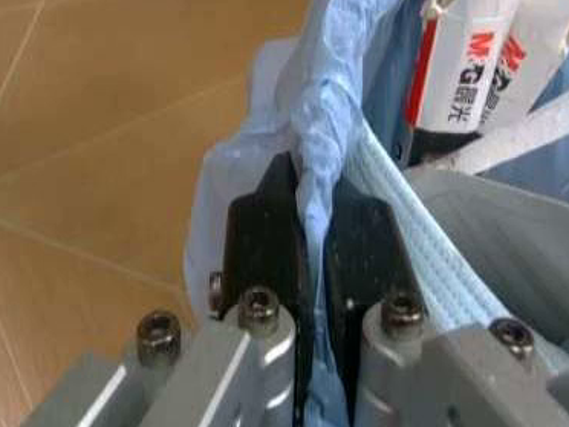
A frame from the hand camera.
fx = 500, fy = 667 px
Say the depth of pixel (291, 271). around 9.9 centimetres
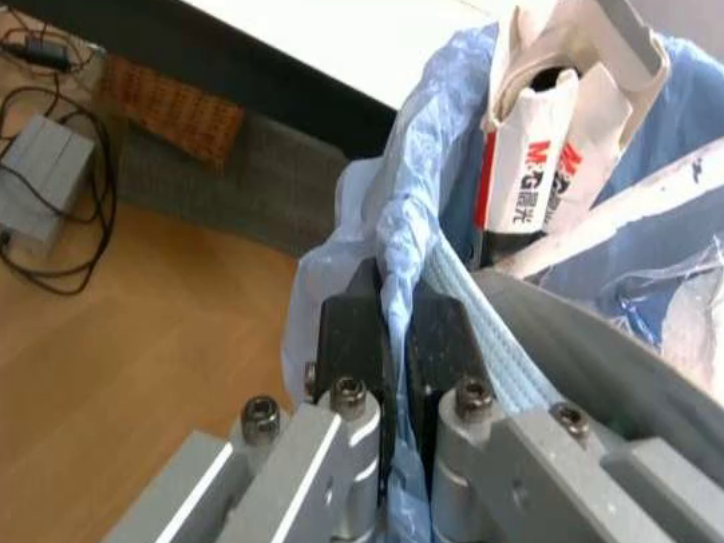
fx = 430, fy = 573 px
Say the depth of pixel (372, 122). around 27.5 centimetres
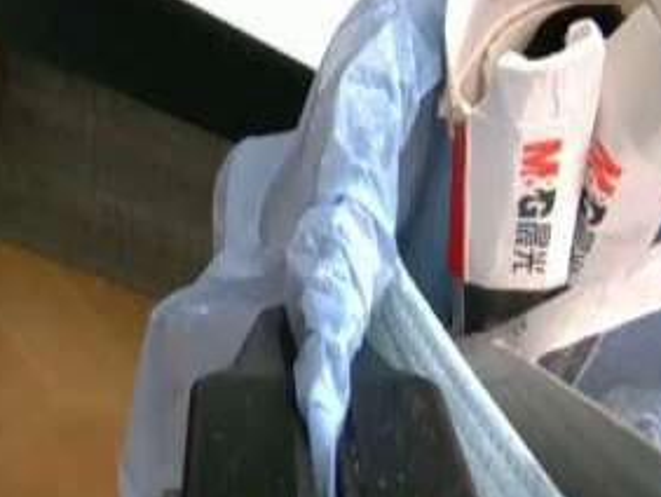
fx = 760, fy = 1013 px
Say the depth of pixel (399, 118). around 13.7 centimetres
